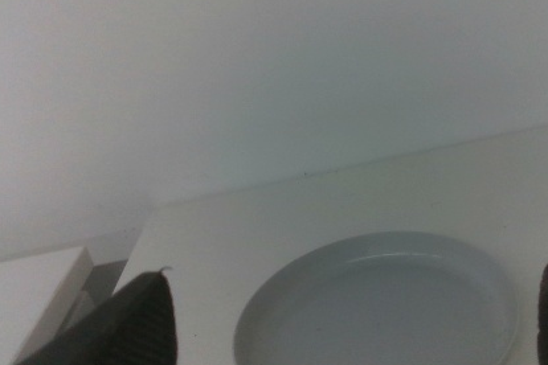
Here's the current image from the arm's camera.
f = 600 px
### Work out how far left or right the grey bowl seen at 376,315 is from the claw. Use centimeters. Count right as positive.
2.4

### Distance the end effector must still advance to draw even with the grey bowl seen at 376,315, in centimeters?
25.2

